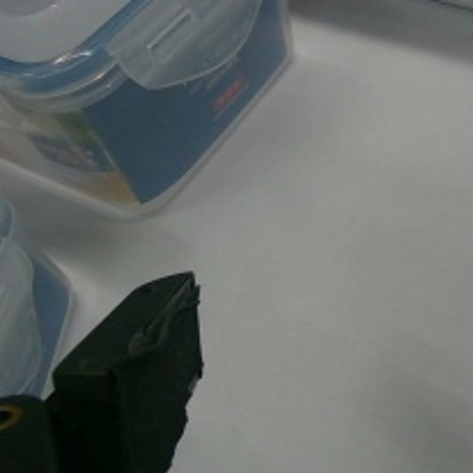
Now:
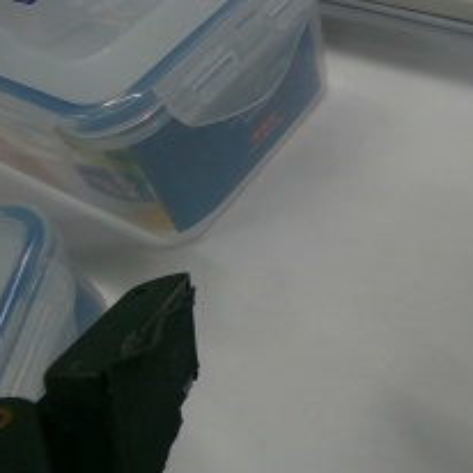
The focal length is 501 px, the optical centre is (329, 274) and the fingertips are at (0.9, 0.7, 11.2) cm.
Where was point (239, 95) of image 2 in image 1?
[199, 57]
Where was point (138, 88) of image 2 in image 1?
[89, 45]
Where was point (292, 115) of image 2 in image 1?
[258, 83]
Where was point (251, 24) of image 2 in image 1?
out of view
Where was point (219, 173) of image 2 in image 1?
[182, 141]
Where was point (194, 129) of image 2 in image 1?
[151, 92]
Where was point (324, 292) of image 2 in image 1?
[298, 270]
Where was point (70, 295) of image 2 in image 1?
[26, 275]
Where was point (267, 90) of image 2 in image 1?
[229, 53]
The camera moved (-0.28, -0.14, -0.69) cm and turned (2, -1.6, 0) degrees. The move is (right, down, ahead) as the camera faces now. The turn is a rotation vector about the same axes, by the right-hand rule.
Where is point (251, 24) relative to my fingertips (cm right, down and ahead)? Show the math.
Match in image 1: out of view, so can't triangulate
Depth ~ 16.3 cm
Right of the camera = (x - centre x) * depth / focal length = (251 - 329) * 16.3 / 501 = -2.5 cm
Down from the camera = (y - centre y) * depth / focal length = (24 - 274) * 16.3 / 501 = -8.1 cm
From the fingertips = (right, down, depth) - fingertips = (-2.5, -8.1, 16.3) - (0.9, 0.7, 11.2) = (-3.4, -8.8, 5.1) cm
Would closing now pinch that exact spot? no
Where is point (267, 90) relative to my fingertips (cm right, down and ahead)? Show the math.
Match in image 1: (229, 53)
Lens distortion: too large to triangulate
Depth ~ 19.0 cm
Right of the camera = (x - centre x) * depth / focal length = (267 - 329) * 19.0 / 501 = -2.4 cm
Down from the camera = (y - centre y) * depth / focal length = (90 - 274) * 19.0 / 501 = -7.0 cm
From the fingertips = (right, down, depth) - fingertips = (-2.4, -7.0, 19.0) - (0.9, 0.7, 11.2) = (-3.3, -7.7, 7.8) cm
Would closing now pinch that exact spot? no
